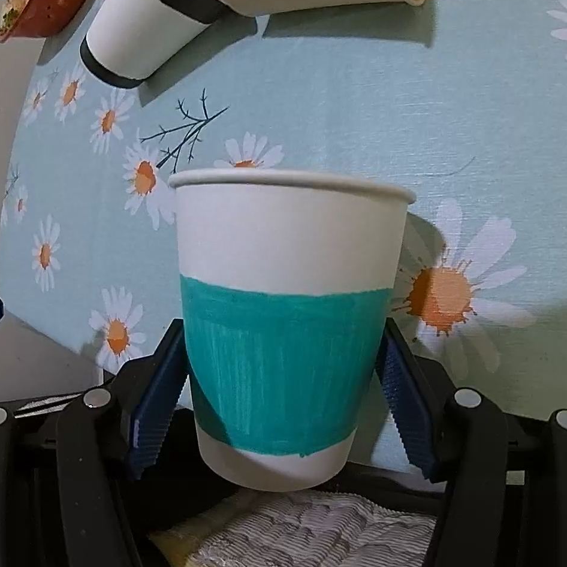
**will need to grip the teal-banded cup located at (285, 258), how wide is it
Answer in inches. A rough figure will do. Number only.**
2

